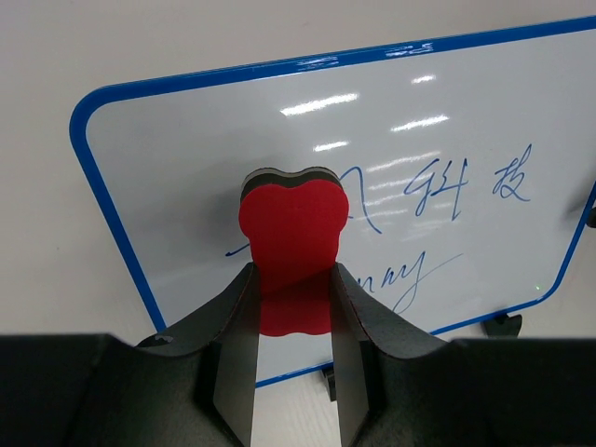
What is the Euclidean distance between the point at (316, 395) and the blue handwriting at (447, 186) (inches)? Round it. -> about 7 in
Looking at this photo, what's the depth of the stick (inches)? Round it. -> not in frame
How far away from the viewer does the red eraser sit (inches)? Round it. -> about 5 in
